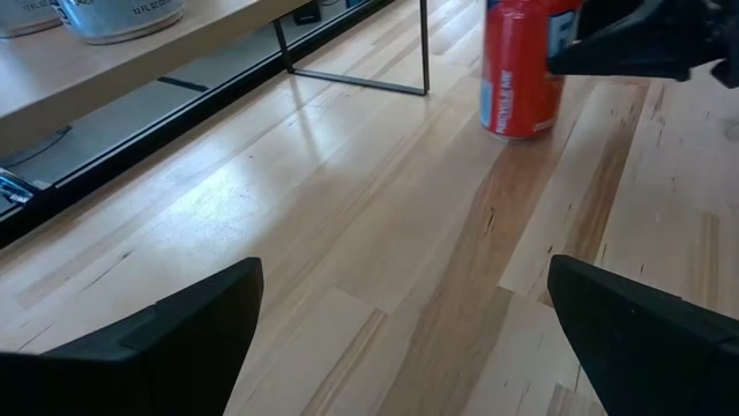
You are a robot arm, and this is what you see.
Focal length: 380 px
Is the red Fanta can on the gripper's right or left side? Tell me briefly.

Hmm, right.

